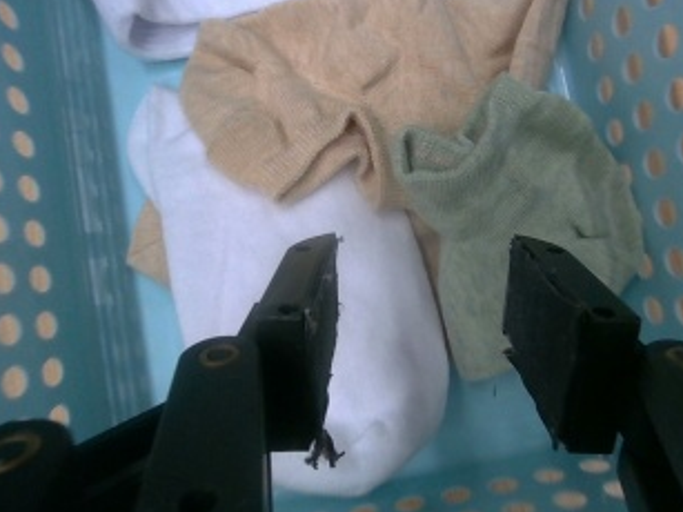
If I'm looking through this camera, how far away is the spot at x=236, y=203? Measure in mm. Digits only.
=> 157
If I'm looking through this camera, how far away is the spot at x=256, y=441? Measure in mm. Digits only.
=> 55
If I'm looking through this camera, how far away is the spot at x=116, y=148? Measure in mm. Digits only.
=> 184
